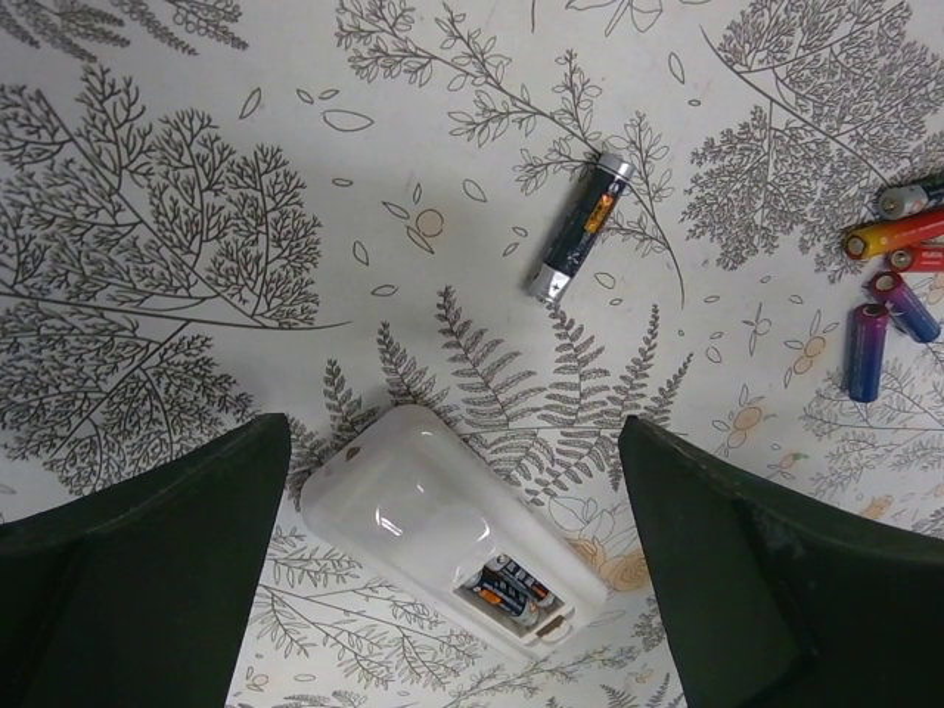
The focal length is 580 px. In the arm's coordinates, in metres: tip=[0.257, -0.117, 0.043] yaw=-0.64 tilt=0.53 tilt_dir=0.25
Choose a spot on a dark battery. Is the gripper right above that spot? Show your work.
Dark battery: pixel (608, 180)
Spot straight below the gripper: (424, 380)
Gap right in the picture ≈ 0.048 m
Gap up in the picture ≈ 0.057 m
Picture right, in the arm's axes = (cos(yaw), sin(yaw)) = (cos(-0.64), sin(-0.64)) = (0.802, -0.597)
Picture up, in the arm's axes = (-sin(yaw), cos(yaw)) = (0.597, 0.802)
Move = gap right × picture right + gap up × picture up = 0.048 × (0.802, -0.597) + 0.057 × (0.597, 0.802) = (0.073, 0.017) m
Target = tip + move = (0.257, -0.117) + (0.073, 0.017) = (0.330, -0.100) m
Distance to move = √(0.073² + 0.017²) = 0.075 m
Lined up (within 0.02 m)? 0.075 ≥ 0.02, so no
